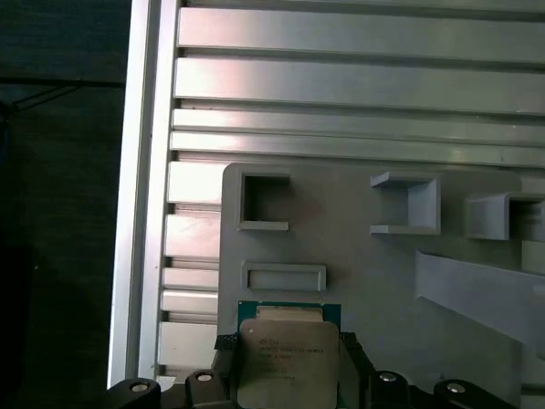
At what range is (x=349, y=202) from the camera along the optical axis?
0.861 feet

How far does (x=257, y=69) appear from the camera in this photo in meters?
0.27

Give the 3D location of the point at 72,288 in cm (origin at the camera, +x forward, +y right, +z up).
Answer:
(108.6, -61.1, -25.5)

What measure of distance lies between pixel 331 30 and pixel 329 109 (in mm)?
60

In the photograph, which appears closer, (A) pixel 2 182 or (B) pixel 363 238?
(B) pixel 363 238

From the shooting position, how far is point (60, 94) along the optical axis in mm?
1038

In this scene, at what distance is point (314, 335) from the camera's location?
0.15 meters

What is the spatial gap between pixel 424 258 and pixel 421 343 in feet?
0.20

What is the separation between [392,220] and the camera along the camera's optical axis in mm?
262

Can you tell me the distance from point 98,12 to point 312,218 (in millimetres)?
1235

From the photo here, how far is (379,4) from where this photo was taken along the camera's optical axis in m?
0.28

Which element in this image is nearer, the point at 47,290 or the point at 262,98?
the point at 262,98

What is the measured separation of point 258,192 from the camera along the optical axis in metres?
0.26

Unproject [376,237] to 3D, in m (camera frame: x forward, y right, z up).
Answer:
(0.261, 0.075, -0.024)

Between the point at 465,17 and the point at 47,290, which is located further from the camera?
the point at 47,290

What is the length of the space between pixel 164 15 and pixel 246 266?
0.20 m

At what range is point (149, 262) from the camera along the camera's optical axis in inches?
10.52

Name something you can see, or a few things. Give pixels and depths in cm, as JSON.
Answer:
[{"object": "cpu", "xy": [285, 361], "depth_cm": 15.2}]
